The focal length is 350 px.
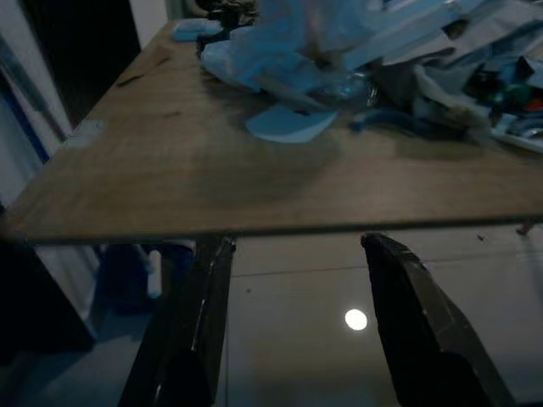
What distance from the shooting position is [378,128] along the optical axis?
321 mm

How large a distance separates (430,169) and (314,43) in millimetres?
171

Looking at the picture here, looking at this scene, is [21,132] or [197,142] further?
[21,132]

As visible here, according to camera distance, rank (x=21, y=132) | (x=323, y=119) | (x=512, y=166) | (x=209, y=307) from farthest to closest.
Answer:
(x=21, y=132), (x=323, y=119), (x=512, y=166), (x=209, y=307)

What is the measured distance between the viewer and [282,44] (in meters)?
0.348

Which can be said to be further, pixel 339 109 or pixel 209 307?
pixel 339 109

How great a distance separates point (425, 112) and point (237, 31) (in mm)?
212

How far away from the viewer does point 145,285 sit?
38.81 inches

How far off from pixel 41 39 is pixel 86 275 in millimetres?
619

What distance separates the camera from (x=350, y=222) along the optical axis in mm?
224

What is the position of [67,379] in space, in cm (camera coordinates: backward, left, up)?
(-87.6, 52.7, -44.9)

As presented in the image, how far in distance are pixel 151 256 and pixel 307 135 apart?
862 mm

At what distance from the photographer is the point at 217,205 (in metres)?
0.241

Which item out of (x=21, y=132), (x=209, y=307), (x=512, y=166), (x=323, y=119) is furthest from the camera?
(x=21, y=132)

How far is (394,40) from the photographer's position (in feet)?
1.088

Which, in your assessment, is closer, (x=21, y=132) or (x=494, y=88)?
(x=494, y=88)

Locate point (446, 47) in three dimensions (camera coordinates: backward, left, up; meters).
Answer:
(-0.310, -0.155, 0.141)

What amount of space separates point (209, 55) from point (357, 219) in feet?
1.073

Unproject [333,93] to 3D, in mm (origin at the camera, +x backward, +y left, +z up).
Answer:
(-366, -63, 116)

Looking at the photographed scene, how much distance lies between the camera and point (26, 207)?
244 mm

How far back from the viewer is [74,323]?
2.952 ft

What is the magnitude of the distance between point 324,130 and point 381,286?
0.247m

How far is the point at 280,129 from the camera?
1.080 ft
